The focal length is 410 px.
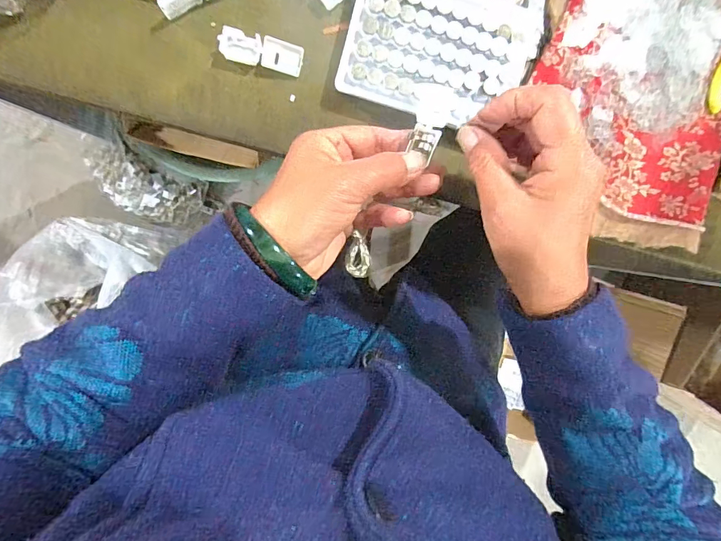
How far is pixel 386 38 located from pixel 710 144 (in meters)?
0.270

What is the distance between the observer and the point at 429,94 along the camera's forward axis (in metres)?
0.289

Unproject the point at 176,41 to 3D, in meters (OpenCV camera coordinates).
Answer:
(-0.126, -0.159, 0.286)

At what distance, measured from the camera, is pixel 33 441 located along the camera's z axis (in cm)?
22.2

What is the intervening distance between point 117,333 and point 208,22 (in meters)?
0.216

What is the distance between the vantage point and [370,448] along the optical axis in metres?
0.291

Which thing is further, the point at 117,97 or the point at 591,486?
the point at 117,97

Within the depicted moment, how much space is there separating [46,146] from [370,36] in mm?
935

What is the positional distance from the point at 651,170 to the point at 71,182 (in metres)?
1.099

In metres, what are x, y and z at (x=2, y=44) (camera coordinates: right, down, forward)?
(-0.237, -0.150, 0.279)

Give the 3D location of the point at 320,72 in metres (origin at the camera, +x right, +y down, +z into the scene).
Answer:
(-0.029, -0.145, 0.297)

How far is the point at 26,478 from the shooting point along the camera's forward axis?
0.210 metres

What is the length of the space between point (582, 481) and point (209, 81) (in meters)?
0.374

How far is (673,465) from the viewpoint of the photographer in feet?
0.798

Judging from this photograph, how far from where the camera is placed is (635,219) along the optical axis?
314 millimetres

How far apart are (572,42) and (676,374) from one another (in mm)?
815

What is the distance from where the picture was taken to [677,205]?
1.028ft

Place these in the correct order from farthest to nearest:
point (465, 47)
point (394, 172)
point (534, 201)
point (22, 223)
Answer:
point (22, 223) > point (465, 47) > point (394, 172) > point (534, 201)

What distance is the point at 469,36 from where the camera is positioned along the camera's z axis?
0.284 meters

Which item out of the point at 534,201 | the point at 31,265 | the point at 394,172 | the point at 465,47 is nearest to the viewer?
the point at 534,201

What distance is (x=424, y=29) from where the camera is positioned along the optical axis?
0.929 ft

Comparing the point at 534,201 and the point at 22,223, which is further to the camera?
the point at 22,223

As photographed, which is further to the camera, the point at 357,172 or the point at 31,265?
the point at 31,265
